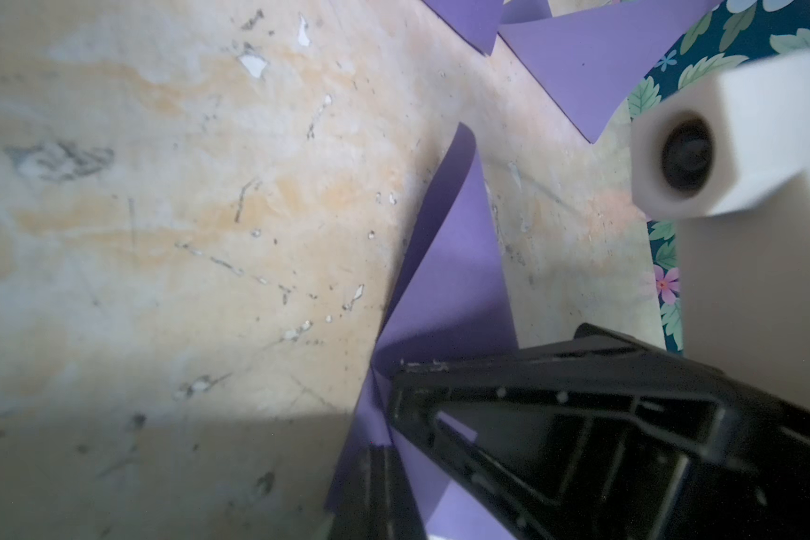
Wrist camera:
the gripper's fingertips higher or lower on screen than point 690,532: higher
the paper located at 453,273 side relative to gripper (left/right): right
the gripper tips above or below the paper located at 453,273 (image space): below
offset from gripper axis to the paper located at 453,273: right 0.025 meters; up 0.039 meters
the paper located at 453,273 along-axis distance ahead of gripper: 0.041 meters
